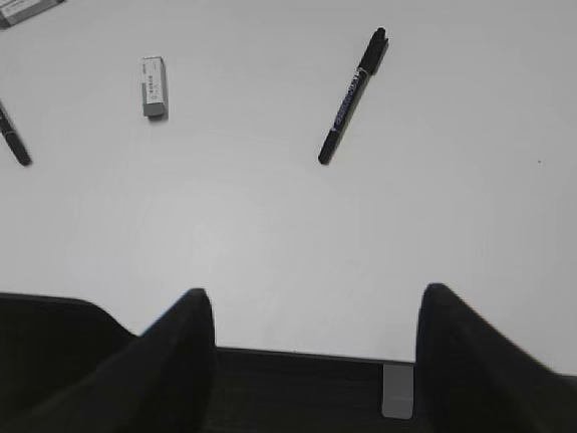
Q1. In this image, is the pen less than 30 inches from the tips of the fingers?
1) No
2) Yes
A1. 2)

